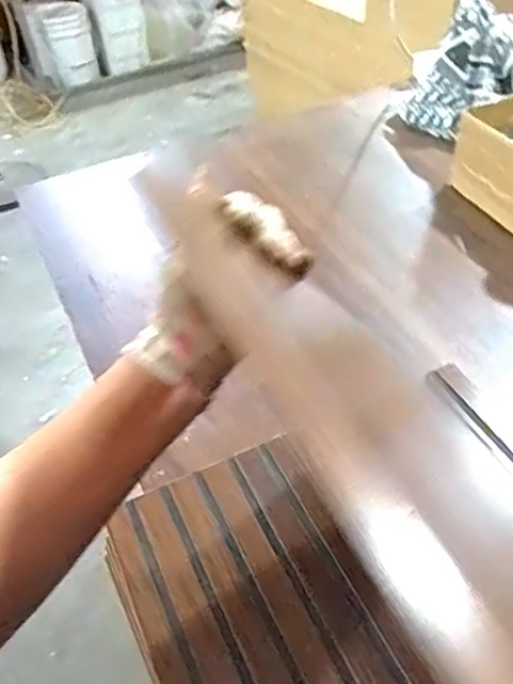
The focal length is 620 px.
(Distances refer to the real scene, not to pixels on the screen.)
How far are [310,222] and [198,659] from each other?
77.6cm

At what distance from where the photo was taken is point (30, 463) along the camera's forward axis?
0.351m

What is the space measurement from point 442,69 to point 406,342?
0.564m

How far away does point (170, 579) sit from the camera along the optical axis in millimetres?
491

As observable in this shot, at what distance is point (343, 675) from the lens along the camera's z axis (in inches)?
18.83

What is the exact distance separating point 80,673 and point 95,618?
0.108 metres

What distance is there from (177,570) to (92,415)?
7.72 inches

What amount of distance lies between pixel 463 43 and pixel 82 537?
1.084 m

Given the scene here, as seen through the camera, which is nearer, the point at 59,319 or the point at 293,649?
the point at 293,649

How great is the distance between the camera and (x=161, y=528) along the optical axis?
0.517 m

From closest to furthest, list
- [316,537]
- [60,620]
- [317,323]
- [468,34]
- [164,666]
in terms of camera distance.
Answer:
[164,666] → [316,537] → [317,323] → [468,34] → [60,620]

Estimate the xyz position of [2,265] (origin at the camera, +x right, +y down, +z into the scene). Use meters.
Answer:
(-0.914, -0.273, 2.300)

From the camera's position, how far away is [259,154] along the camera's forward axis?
1137 mm

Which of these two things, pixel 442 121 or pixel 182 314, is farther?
pixel 442 121

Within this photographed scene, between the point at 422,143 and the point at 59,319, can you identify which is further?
the point at 59,319

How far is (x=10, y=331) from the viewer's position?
2.021 m

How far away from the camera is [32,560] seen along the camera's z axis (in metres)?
0.343

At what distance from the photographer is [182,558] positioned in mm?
503

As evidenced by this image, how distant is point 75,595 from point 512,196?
1.135 metres

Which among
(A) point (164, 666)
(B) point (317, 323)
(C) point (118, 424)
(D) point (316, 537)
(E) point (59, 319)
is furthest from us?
(E) point (59, 319)

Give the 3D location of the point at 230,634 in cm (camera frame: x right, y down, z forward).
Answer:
(-2.0, 23.2, 48.0)

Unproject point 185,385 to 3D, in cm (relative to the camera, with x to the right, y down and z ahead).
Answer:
(-4.3, 2.7, 38.0)

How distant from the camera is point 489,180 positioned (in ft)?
3.016
